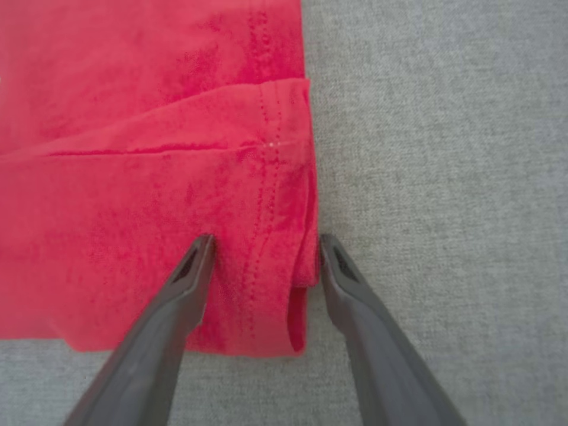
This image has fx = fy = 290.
Please determine whether the spot at pixel x=339, y=290 is closer to the camera than the spot at pixel x=100, y=202. Answer yes or no.
Answer: yes
I'd like to know the distance between the spot at pixel x=16, y=131 and the spot at pixel x=100, y=202.
Answer: 5.8 cm
Length of the straight line joining the spot at pixel x=175, y=98 and the spot at pixel x=65, y=86?
Answer: 5.2 cm
Distance between the spot at pixel x=165, y=323 and the spot at pixel x=339, y=290 please
Answer: 4.3 cm
Work out how much farther the spot at pixel x=16, y=131 lies from the camera than the spot at pixel x=165, y=323 does.
Answer: 4.9 cm
Give the depth of the spot at pixel x=65, y=86 relative to the camera.
Answer: 11.7 cm
